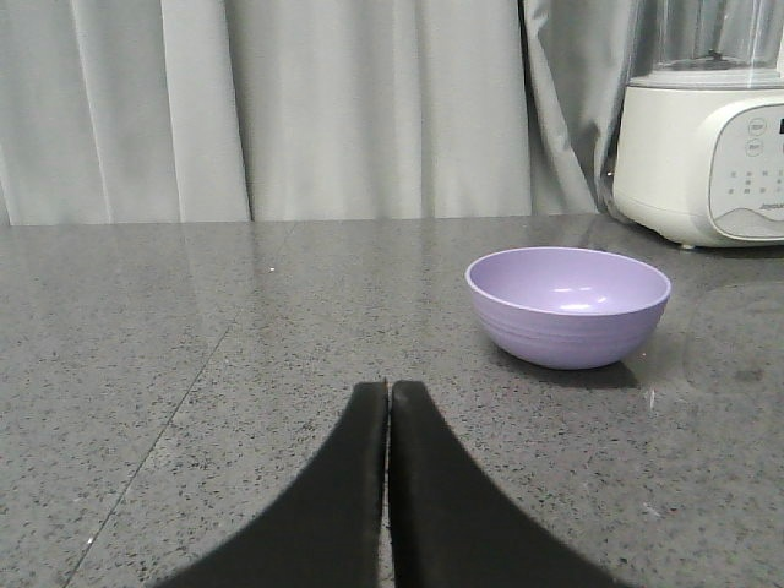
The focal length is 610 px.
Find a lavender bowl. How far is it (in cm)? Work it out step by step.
Position in the image: (556, 317)
Endpoints: (475, 308), (663, 308)
Size in pixels = 663 - 475 = 188 px
Actual size ≈ 11.4 cm
Distance = focal length × actual size / size in pixels = 610 × 11.4 / 188 = 37.0 cm
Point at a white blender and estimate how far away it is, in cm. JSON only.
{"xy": [701, 141], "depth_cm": 60.3}
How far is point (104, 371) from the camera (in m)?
0.436
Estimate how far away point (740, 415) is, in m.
0.364
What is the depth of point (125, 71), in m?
0.777
